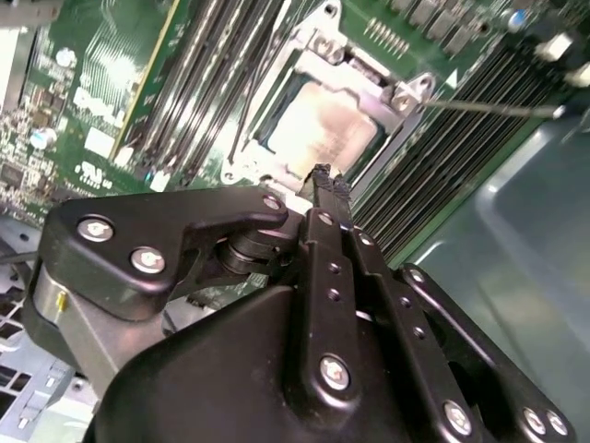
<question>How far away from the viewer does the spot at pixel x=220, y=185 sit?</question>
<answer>About 20.3 cm from the camera.</answer>
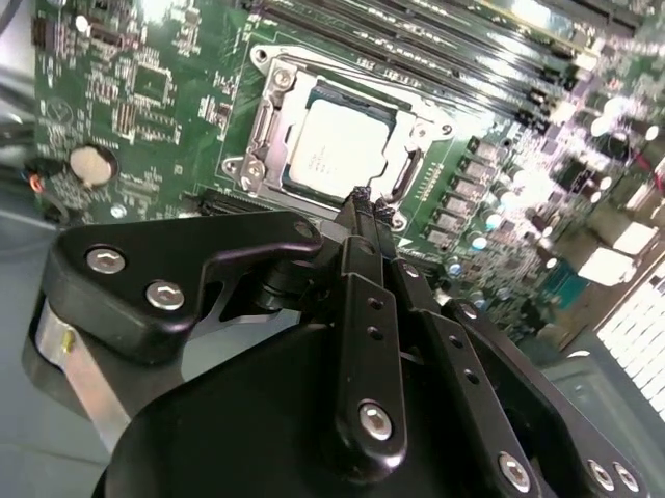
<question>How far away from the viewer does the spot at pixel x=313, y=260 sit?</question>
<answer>About 11.2 cm from the camera.</answer>
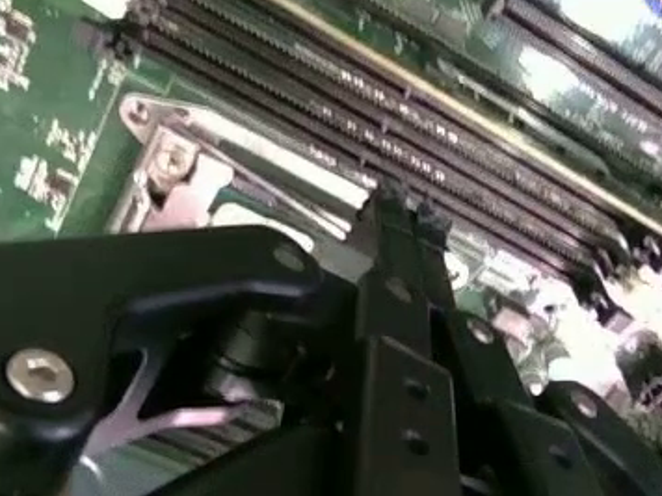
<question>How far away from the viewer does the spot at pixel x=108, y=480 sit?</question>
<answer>About 24.0 cm from the camera.</answer>
